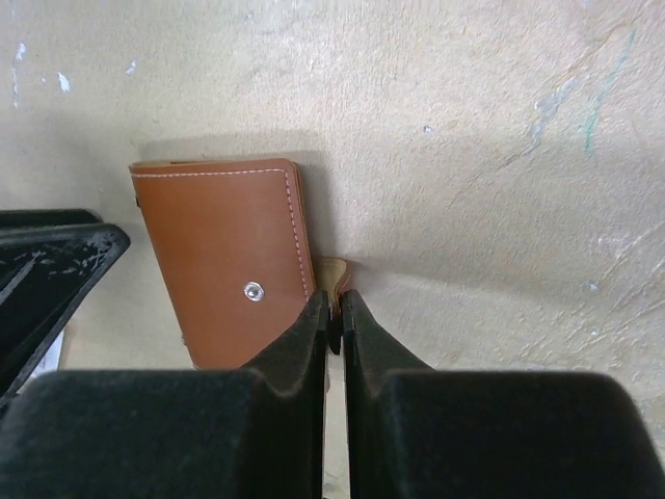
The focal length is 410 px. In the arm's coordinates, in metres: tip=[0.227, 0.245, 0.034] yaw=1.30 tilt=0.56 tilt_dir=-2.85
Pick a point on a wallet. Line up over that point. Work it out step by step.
Wallet: pixel (224, 220)
Going straight down, the gripper lands at: (351, 275)
Offset right in the image ≈ -0.044 m
Offset up in the image ≈ 0.025 m
Image right, in the arm's axes = (cos(yaw), sin(yaw)) = (cos(1.30), sin(1.30)) = (0.267, 0.964)
Image up, in the arm's axes = (-sin(yaw), cos(yaw)) = (-0.964, 0.267)
Move = offset right × image right + offset up × image up = -0.044 × (0.267, 0.964) + 0.025 × (-0.964, 0.267) = (-0.036, -0.036) m
Target = tip + move = (0.227, 0.245) + (-0.036, -0.036) = (0.191, 0.209) m
Length of the move = √((-0.036)² + (-0.036)²) = 0.051 m
Lined up before moving (within 0.02 m)? 0.051 ≥ 0.02, so no
